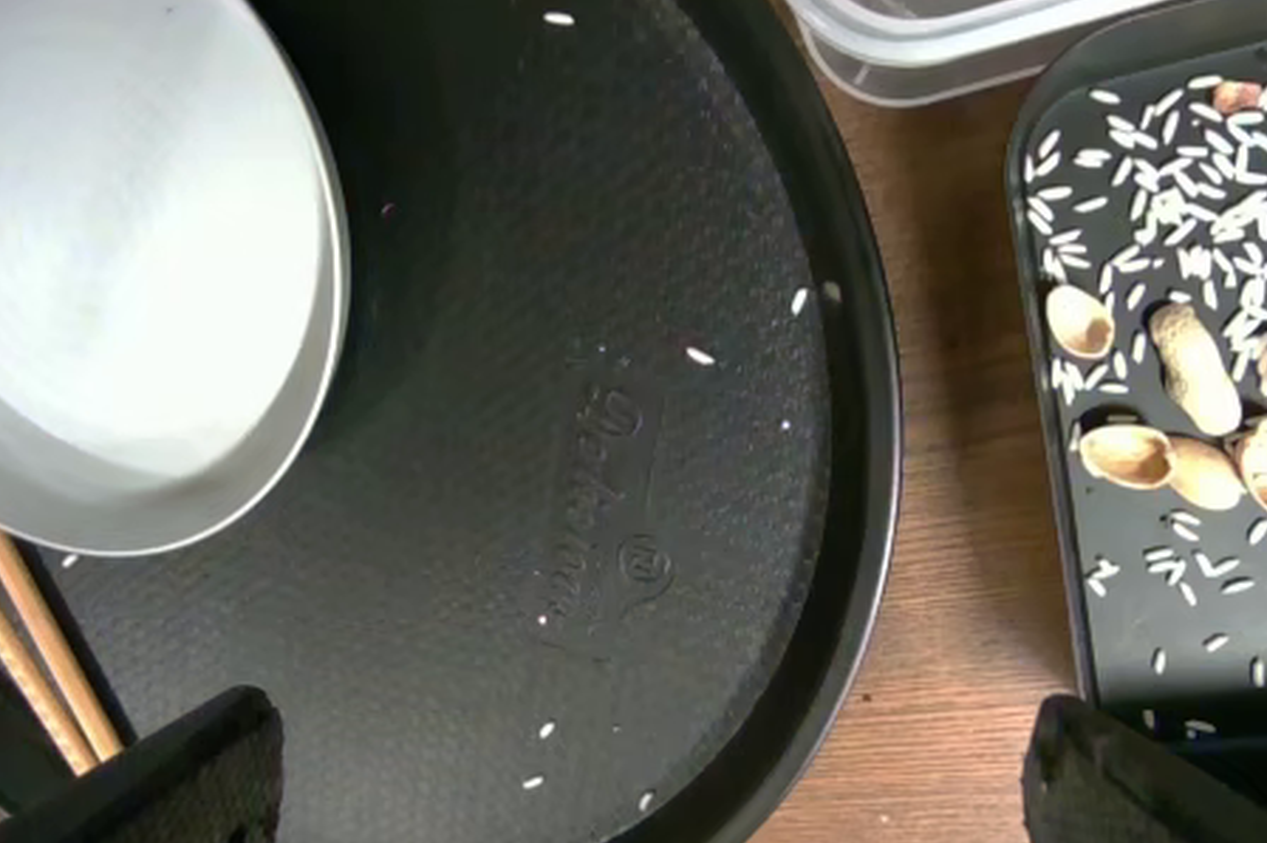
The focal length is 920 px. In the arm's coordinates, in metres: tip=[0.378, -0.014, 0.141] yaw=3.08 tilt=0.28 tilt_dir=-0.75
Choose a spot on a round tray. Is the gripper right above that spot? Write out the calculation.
Round tray: pixel (564, 541)
Spot straight below the gripper: (775, 401)
Error right in the image ≈ -0.057 m
Error up in the image ≈ -0.045 m
Image right, in the arm's axes = (cos(yaw), sin(yaw)) = (cos(3.08), sin(3.08)) = (-0.998, 0.062)
Image up, in the arm's axes = (-sin(yaw), cos(yaw)) = (-0.062, -0.998)
Move = error right * image right + error up * image up = -0.057 * (-0.998, 0.062) + (-0.045) * (-0.062, -0.998) = (0.060, 0.041) m
Goal = tip + move = (0.378, -0.014) + (0.060, 0.041) = (0.438, 0.027) m
Distance to move = sqrt(0.060^2 + 0.041^2) = 0.073 m
Lined up (within 0.02 m)? 0.073 >= 0.02, so no
